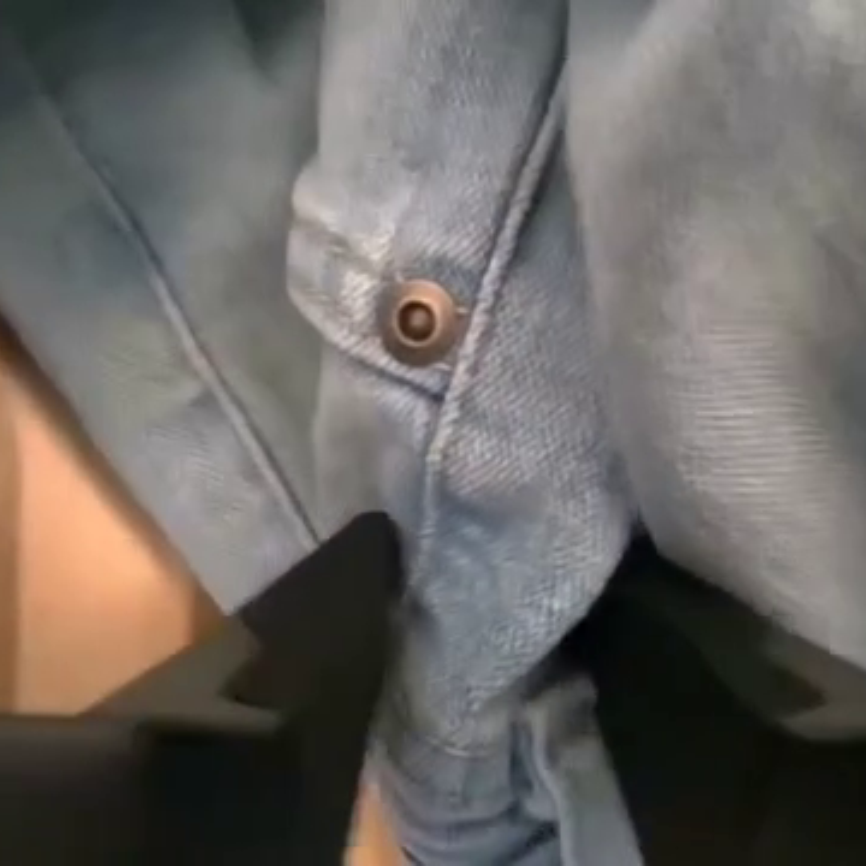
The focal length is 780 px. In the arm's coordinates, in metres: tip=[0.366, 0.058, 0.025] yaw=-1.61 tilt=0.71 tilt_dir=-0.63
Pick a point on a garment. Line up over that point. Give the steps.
Garment: at (477, 434)
Going straight down, the gripper lands at: (484, 567)
Offset right in the picture ≈ -0.015 m
Offset up in the picture ≈ 0.012 m
Picture right, in the arm's axes = (cos(yaw), sin(yaw)) = (cos(-1.61), sin(-1.61)) = (-0.039, -0.999)
Picture up, in the arm's axes = (-sin(yaw), cos(yaw)) = (0.999, -0.039)
Move = offset right × picture right + offset up × picture up = -0.015 × (-0.039, -0.999) + 0.012 × (0.999, -0.039) = (0.013, 0.015) m
Target = tip + move = (0.366, 0.058) + (0.013, 0.015) = (0.379, 0.073) m
Length of the move = √(0.013² + 0.015²) = 0.01985 m
Already lined up (within 0.02 m)? 0.01985 < 0.02, so yes
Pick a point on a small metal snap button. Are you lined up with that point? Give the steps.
Small metal snap button: at (419, 318)
Going straight down, the gripper lands at: (484, 567)
Offset right in the picture ≈ -0.021 m
Offset up in the picture ≈ 0.026 m
Picture right, in the arm's axes = (cos(yaw), sin(yaw)) = (cos(-1.61), sin(-1.61)) = (-0.039, -0.999)
Picture up, in the arm's axes = (-sin(yaw), cos(yaw)) = (0.999, -0.039)
Move = offset right × picture right + offset up × picture up = -0.021 × (-0.039, -0.999) + 0.026 × (0.999, -0.039) = (0.027, 0.020) m
Target = tip + move = (0.366, 0.058) + (0.027, 0.020) = (0.393, 0.078) m
Length of the move = √(0.027² + 0.020²) = 0.034 m
Lined up (within 0.02 m)? 0.034 ≥ 0.02, so no
